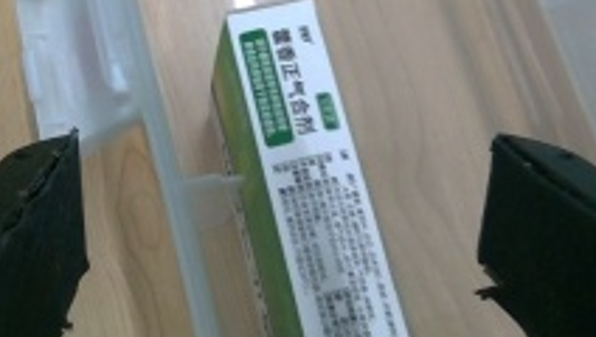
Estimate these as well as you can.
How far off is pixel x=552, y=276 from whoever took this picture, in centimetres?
8.8
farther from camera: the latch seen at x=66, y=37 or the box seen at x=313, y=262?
latch
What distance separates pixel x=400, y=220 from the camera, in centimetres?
27.3
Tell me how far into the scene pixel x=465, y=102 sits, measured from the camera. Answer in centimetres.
29.2
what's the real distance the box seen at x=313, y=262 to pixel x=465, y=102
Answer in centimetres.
15.4
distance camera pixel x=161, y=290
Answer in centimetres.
24.9
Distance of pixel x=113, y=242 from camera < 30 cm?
yes
